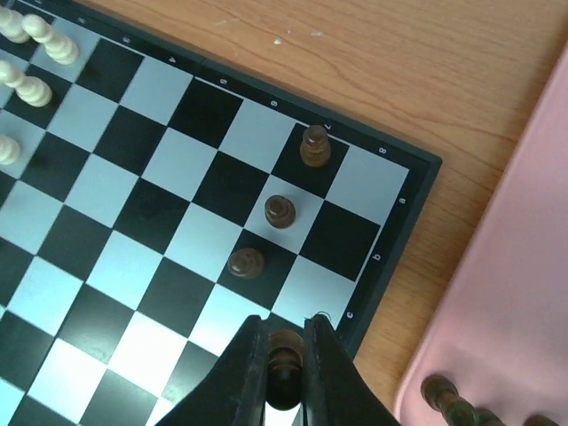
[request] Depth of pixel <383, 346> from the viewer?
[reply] 7.3 inches.
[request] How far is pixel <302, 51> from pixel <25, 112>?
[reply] 6.5 inches.
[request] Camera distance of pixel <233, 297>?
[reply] 7.0 inches.
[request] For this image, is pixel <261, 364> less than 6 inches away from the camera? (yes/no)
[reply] Yes.
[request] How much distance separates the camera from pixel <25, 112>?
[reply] 7.8 inches.
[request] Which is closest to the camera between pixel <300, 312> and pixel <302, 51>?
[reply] Pixel <300, 312>.
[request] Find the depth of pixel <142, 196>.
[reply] 7.4 inches.
